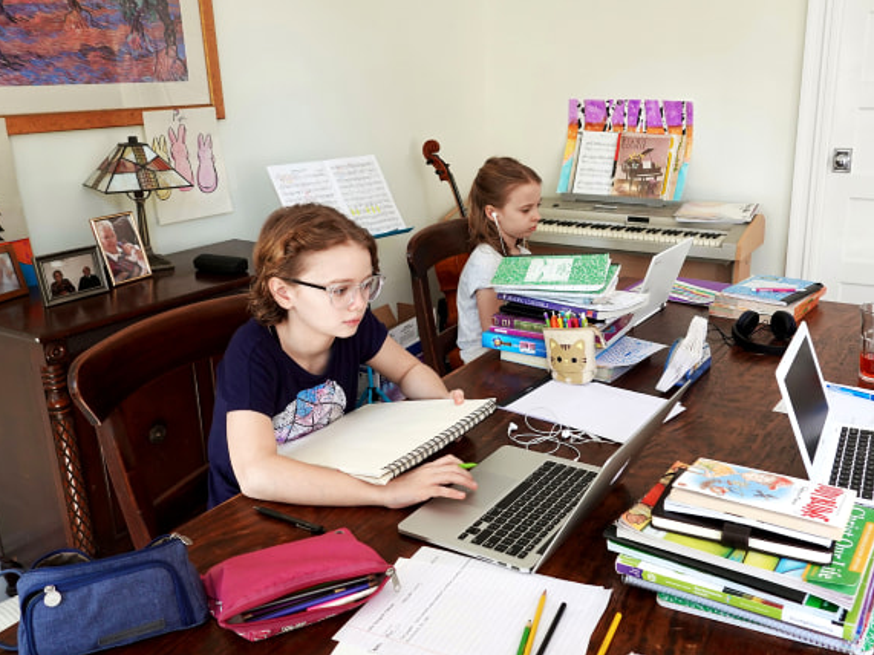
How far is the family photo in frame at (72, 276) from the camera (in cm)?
207.0
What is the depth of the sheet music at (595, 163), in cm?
379.9
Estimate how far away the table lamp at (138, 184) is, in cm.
229.7
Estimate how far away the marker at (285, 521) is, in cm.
120.4
